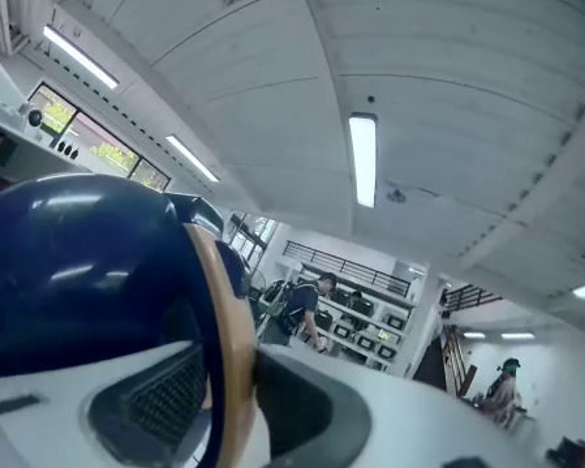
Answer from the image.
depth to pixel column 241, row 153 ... 2.8 meters
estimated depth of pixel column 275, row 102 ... 1.8 meters
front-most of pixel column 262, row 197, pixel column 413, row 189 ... pixel column 413, row 189
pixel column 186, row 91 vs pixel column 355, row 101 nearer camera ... pixel column 355, row 101
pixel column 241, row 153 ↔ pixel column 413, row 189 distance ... 2.3 meters
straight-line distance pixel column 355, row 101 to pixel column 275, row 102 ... 0.8 meters
